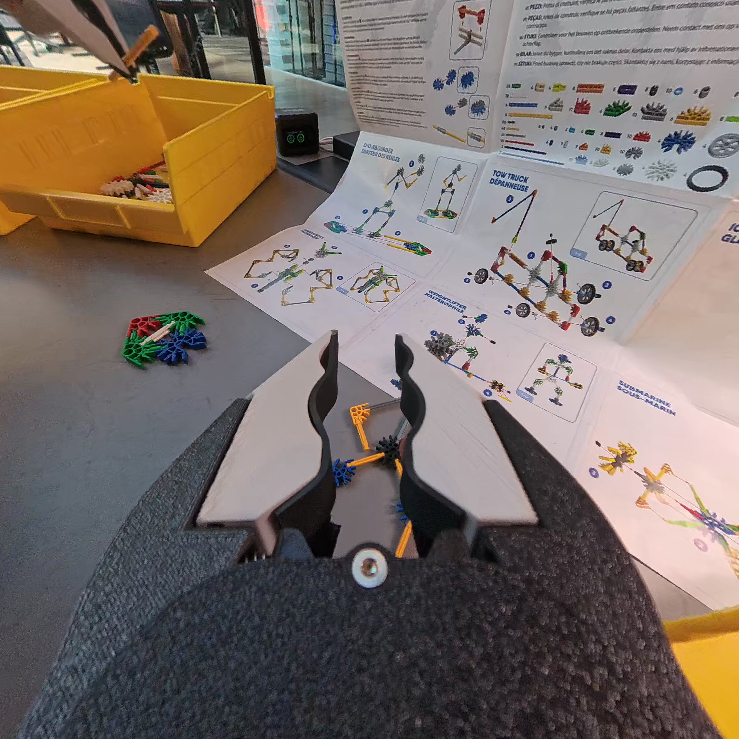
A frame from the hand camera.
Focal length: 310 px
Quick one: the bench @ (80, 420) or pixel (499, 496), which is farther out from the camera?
The bench @ (80, 420).
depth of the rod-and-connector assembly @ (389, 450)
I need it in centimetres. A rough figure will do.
21 centimetres.
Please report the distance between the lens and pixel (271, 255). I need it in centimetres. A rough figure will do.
35 centimetres.
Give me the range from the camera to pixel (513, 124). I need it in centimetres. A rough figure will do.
28 centimetres.
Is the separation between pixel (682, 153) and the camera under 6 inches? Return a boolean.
False
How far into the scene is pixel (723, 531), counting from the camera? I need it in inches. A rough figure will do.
7 inches.
